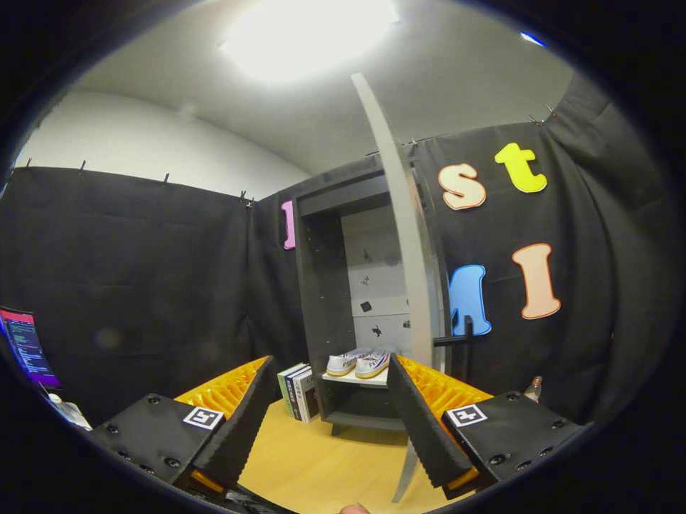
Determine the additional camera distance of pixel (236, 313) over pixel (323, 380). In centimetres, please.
51
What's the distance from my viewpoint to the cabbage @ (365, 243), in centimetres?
cabbage not found
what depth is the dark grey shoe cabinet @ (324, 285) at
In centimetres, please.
70
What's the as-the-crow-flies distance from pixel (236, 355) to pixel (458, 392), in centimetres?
121
